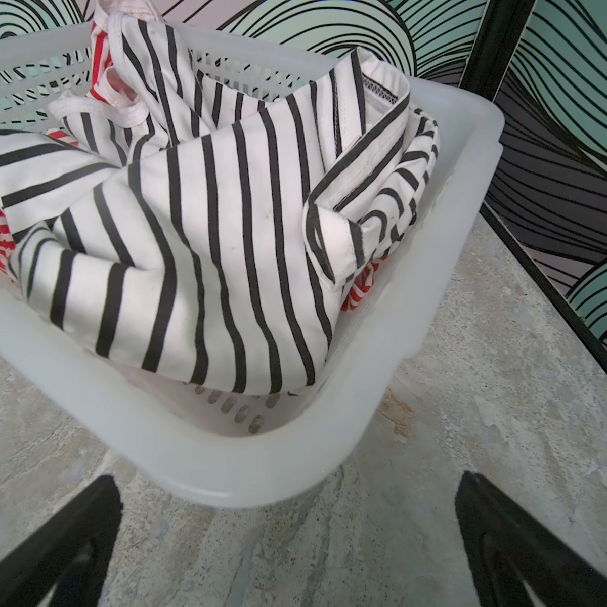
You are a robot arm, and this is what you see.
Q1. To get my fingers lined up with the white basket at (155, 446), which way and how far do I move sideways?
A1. Left 0.029 m.

